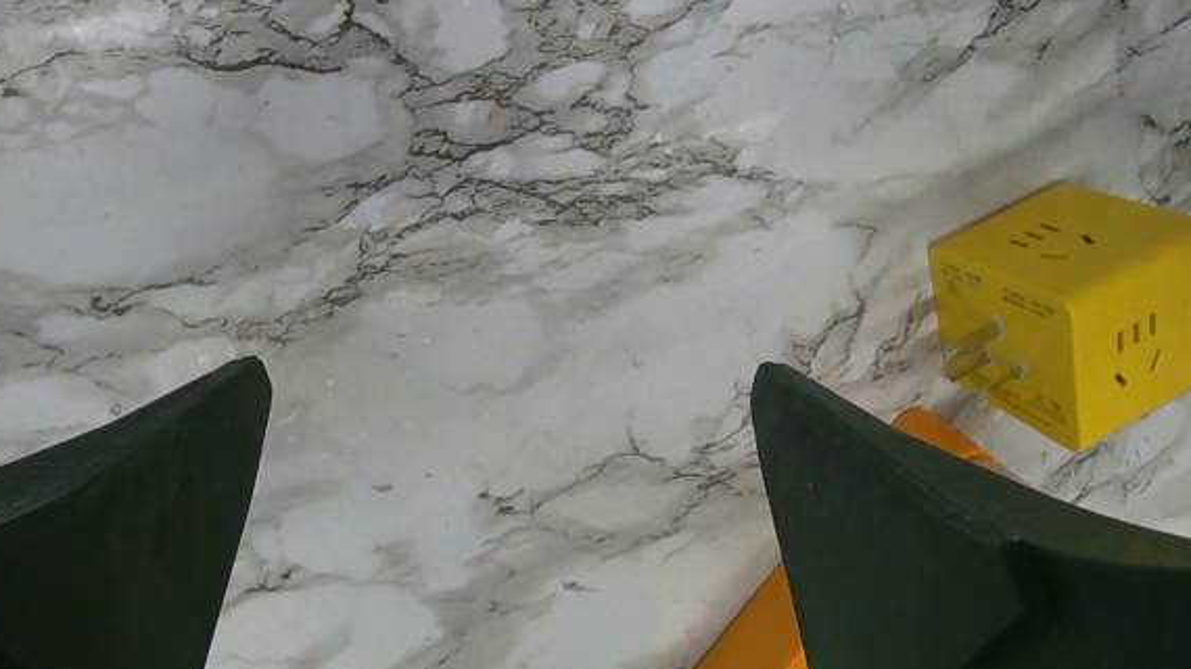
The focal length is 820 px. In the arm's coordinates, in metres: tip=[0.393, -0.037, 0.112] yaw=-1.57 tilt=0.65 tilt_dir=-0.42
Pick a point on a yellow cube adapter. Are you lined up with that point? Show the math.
Yellow cube adapter: pixel (1070, 295)
Where the gripper would land, going straight down: (425, 251)
Gap right in the image ≈ 0.182 m
Gap up in the image ≈ -0.013 m
Image right, in the arm's axes = (cos(yaw), sin(yaw)) = (cos(-1.57), sin(-1.57)) = (0.001, -1.000)
Image up, in the arm's axes = (-sin(yaw), cos(yaw)) = (1.000, 0.001)
Move = gap right × image right + gap up × image up = 0.182 × (0.001, -1.000) + (-0.013) × (1.000, 0.001) = (-0.013, -0.182) m
New position = tip + move = (0.393, -0.037) + (-0.013, -0.182) = (0.380, -0.219) m
Distance to move = √((-0.013)² + (-0.182)²) = 0.182 m
Lined up (within 0.02 m)? 0.182 ≥ 0.02, so no
